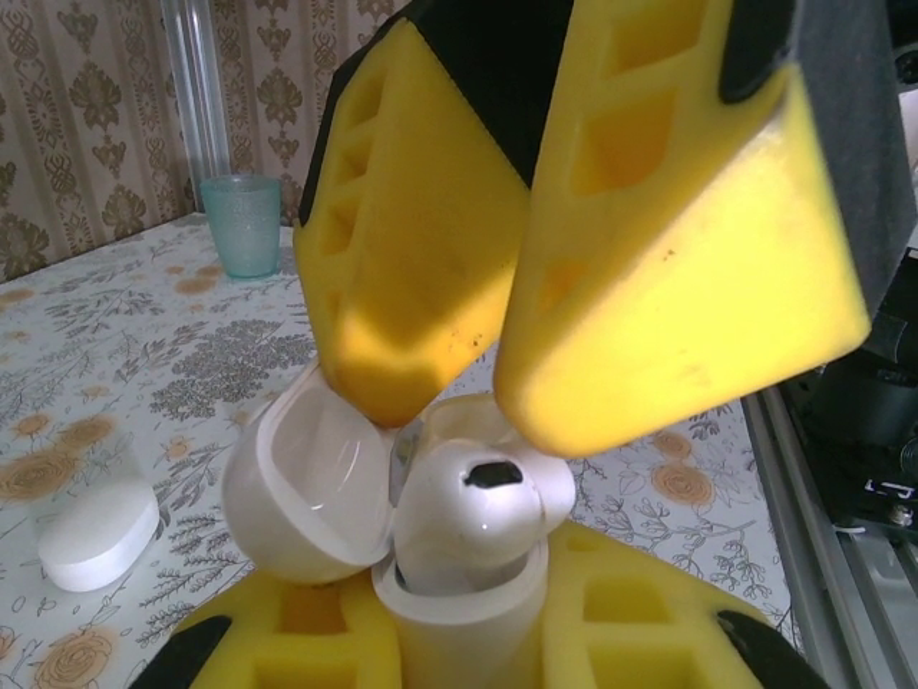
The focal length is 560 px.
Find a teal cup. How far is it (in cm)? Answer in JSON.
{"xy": [240, 201], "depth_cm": 55.3}
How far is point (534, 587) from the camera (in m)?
0.060
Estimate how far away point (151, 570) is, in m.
0.281
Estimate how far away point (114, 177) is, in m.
0.677
